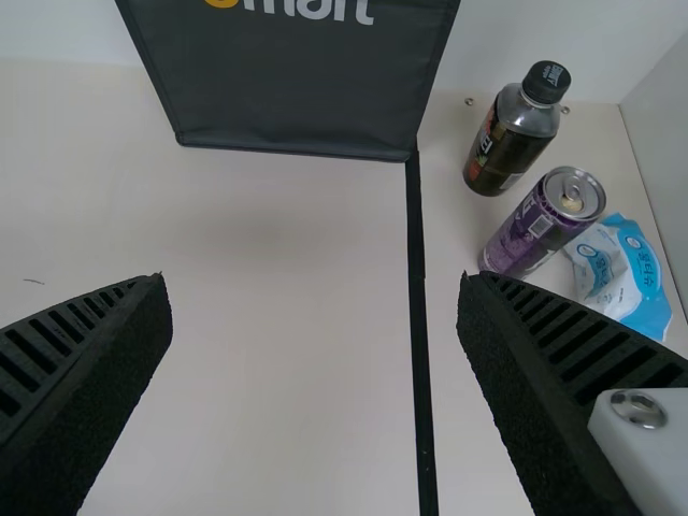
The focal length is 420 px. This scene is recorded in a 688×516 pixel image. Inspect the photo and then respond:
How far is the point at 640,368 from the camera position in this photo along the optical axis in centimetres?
7.3

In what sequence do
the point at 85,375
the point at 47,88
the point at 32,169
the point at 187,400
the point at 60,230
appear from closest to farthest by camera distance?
the point at 85,375 → the point at 187,400 → the point at 60,230 → the point at 32,169 → the point at 47,88

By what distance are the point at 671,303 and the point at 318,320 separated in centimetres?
40.9

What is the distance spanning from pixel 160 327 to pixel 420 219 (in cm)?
42.7

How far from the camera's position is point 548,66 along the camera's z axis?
40.5cm

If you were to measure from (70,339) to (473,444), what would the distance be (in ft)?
1.321

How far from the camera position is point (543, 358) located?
79 millimetres

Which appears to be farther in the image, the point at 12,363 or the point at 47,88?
the point at 47,88

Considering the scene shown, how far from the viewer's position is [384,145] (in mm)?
523

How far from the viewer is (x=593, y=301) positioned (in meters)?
0.435

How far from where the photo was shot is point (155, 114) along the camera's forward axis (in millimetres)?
544

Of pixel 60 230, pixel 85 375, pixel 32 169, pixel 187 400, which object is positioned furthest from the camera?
pixel 32 169

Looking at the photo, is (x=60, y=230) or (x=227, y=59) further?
(x=60, y=230)

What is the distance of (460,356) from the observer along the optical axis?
440 mm

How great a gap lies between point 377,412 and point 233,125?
35.8 cm

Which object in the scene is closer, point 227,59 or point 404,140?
point 227,59

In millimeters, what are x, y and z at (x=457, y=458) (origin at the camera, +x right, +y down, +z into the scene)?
(107, 191, 398)

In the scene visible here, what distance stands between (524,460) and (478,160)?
456mm

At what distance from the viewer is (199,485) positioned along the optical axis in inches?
14.71

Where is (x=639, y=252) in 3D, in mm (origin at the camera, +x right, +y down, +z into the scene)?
(305, -6, 433)

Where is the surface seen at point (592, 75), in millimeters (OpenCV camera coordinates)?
(342, -251, 576)

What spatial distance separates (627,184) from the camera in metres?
0.554

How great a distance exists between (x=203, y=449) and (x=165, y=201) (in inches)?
10.90
